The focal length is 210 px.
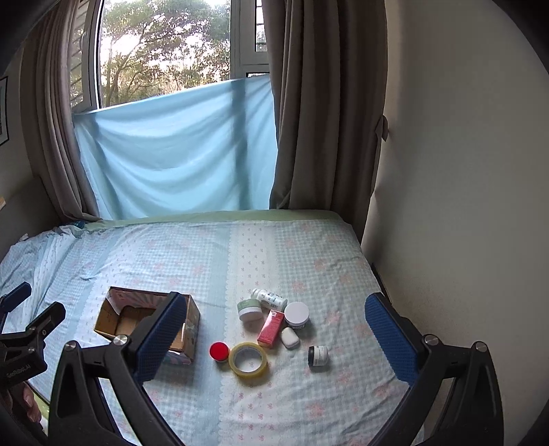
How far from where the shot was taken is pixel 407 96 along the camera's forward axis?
529 millimetres

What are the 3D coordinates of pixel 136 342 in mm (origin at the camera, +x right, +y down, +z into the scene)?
(-59, 46, 67)

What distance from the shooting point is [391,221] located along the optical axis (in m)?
0.786

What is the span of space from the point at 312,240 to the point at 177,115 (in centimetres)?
88.9

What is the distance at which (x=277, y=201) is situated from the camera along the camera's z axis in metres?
1.038

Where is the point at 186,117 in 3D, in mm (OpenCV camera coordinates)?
(-441, -588, 865)

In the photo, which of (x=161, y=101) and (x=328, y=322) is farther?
(x=161, y=101)

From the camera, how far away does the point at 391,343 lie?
83mm

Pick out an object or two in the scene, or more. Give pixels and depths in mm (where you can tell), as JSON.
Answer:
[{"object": "white-lid jar", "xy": [296, 315], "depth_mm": 536}, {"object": "white bottle", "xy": [269, 297], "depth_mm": 590}, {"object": "yellow tape roll", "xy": [247, 360], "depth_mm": 482}, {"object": "red carton", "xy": [270, 328], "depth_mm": 521}, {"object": "small dark jar", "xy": [318, 355], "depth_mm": 445}, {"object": "wall", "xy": [463, 205]}]

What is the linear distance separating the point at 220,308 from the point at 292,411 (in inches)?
14.64

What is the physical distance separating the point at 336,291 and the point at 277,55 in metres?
0.899

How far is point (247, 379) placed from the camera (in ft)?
1.435

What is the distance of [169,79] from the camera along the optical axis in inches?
29.55

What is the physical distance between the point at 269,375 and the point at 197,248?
21.55 inches

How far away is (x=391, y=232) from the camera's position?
0.789 metres

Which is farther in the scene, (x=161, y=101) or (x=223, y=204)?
(x=223, y=204)

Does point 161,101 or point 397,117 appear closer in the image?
point 397,117

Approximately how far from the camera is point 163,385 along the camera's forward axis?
1.296 ft
